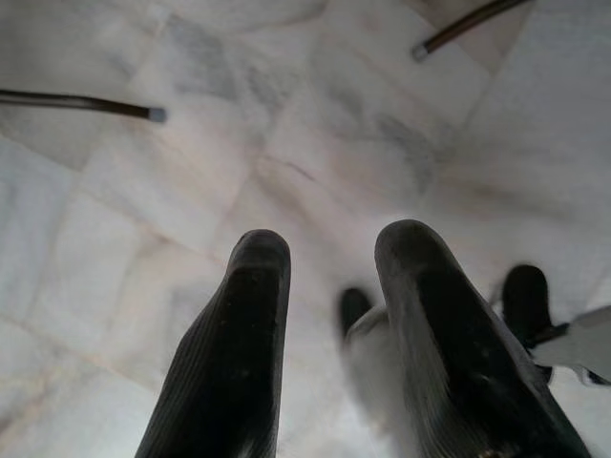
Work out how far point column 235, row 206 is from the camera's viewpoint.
Approximately 67.2 cm.
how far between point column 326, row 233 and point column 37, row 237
Best guess: 51.4 cm.
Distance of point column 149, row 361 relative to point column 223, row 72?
About 51.8 cm, straight-line.
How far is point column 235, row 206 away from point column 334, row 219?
I'd say 17.2 cm.
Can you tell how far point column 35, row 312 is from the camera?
Point column 35, row 312 sits about 68.6 cm away.
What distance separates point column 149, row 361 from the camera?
Its depth is about 67.0 cm.
